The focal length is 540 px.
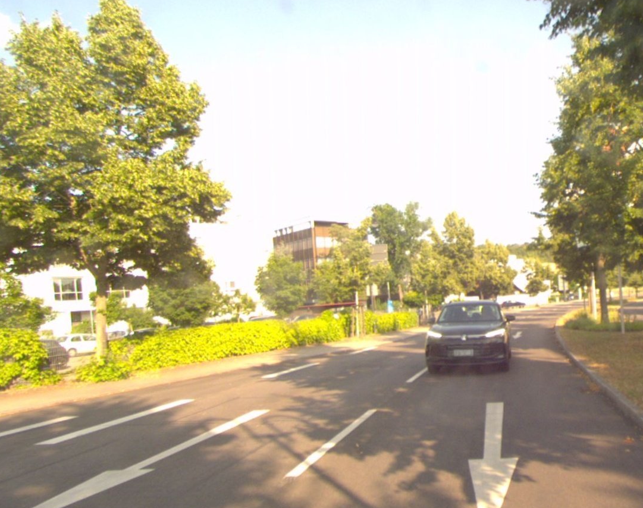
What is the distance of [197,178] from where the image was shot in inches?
546

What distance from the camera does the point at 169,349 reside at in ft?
56.1

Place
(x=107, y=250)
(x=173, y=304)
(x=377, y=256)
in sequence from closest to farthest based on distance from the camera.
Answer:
(x=107, y=250) → (x=377, y=256) → (x=173, y=304)

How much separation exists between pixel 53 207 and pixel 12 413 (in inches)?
210

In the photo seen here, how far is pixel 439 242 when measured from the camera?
46.8 m

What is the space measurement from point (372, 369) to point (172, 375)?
5238 millimetres

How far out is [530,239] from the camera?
23.7 metres

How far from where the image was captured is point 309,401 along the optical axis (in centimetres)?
1012

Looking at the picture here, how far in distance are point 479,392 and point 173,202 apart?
9.30 metres

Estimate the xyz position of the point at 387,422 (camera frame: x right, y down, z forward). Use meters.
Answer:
(0.97, 2.41, 7.69)

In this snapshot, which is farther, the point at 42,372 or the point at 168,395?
the point at 42,372

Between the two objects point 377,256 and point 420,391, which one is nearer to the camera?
point 420,391

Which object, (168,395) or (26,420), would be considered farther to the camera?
(168,395)

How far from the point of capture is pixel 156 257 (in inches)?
591

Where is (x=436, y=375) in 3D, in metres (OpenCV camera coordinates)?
(2.56, 2.67, 11.68)

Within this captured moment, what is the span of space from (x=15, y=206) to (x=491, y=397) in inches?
375

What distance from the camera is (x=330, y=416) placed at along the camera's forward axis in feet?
28.1

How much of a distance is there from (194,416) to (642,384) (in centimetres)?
756

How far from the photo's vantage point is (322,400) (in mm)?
10136

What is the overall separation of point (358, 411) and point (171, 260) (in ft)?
26.2

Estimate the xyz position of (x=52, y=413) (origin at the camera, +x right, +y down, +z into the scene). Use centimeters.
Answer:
(-442, 288, 1128)

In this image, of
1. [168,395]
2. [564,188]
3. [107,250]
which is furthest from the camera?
[564,188]

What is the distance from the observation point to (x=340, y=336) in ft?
81.6
